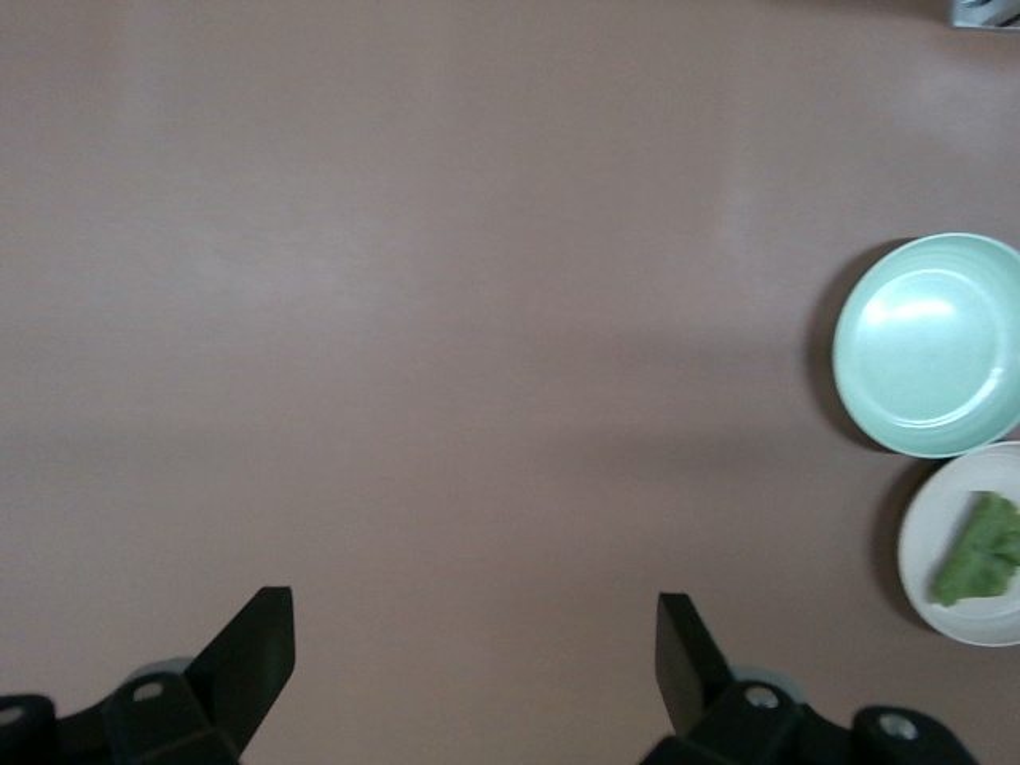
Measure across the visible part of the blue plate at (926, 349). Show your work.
Physical size ~ 19.4 cm
Edge pixels: (926, 238), (926, 456)
Apparent size = 456 - 238 = 218 px
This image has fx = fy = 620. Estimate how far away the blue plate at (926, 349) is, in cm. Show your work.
Depth = focal length * physical size / apparent size = 620 * 19.4 / 218 = 55.2 cm
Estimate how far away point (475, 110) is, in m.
0.52
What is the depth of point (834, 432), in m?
0.57
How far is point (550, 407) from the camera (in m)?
0.56
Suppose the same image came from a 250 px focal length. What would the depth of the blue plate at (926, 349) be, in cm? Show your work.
Depth = focal length * physical size / apparent size = 250 * 19.4 / 218 = 22.2 cm
